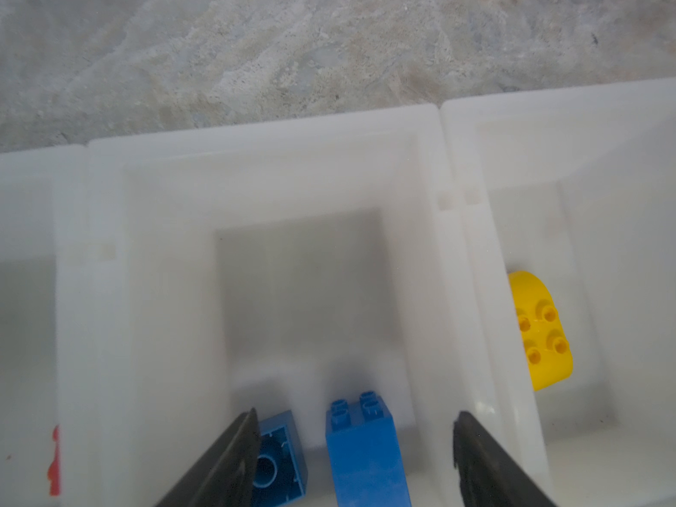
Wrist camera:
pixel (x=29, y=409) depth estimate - 6.3 inches
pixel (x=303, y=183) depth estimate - 5.1 inches
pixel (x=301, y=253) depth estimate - 6.8 inches
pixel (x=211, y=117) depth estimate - 7.5 inches
